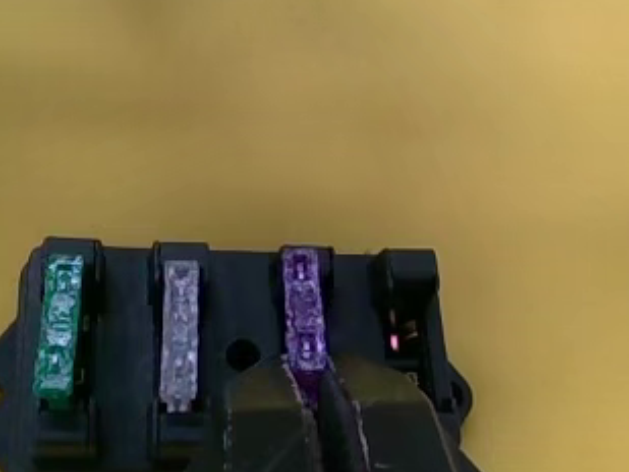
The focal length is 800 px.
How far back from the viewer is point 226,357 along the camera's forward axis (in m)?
0.118

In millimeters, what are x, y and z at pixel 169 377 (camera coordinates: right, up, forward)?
(-20, -20, 109)

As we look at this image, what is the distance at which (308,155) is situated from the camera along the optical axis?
0.490 ft

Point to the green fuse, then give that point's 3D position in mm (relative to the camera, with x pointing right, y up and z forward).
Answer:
[55, 332], at (-36, -13, 108)

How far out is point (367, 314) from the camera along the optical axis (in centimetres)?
12.7

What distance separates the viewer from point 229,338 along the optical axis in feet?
0.386

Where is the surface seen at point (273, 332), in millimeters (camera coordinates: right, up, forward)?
(-6, -15, 119)

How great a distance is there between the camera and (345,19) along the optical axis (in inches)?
6.75

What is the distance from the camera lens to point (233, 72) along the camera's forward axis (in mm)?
158

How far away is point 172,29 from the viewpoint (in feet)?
0.529

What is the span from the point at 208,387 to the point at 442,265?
5.0cm

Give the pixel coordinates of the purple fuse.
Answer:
(304, 298)

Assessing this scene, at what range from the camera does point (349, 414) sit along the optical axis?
0.252 ft

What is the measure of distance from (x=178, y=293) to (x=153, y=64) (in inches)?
2.31

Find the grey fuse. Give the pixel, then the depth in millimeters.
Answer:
(180,332), 112 millimeters
